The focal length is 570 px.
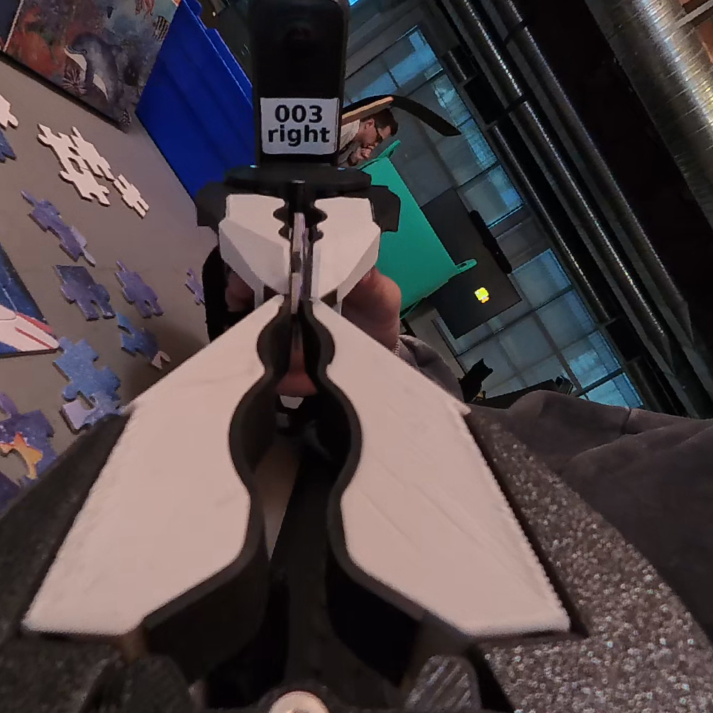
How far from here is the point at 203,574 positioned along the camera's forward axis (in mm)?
67

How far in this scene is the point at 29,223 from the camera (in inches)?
10.59

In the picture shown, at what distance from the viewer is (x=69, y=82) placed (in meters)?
0.400

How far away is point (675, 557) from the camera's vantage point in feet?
1.046

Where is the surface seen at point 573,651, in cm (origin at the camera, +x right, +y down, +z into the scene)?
(2.3, 3.2, 6.4)

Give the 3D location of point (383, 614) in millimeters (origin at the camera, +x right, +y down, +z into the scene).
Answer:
(3, 32, 71)

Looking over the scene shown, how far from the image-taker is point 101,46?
16.25 inches

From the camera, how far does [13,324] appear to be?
0.215 m

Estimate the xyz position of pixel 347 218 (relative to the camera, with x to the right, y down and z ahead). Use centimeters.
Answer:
(-0.5, -5.4, 22.5)

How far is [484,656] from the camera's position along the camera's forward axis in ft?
0.206

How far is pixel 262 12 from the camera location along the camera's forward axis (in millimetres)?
250

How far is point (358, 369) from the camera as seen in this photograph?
0.106 m
